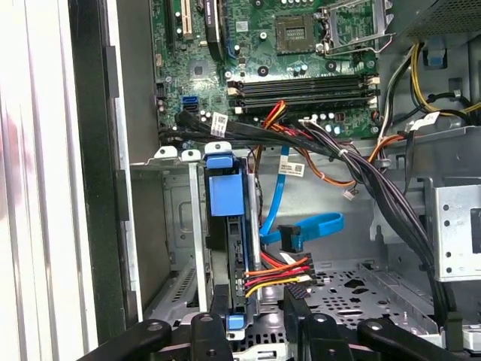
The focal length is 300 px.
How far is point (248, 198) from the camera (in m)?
0.205
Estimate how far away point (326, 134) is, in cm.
27.7
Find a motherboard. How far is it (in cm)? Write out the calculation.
Pixel: (233, 58)
Opposite edges: (155, 68), (376, 68)
Apparent size = 376 - 155 = 221 px
Actual size ≈ 24.4 cm
Depth = focal length · actual size / apparent size = 300 · 24.4 / 221 = 33.1 cm
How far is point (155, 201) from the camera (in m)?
0.311
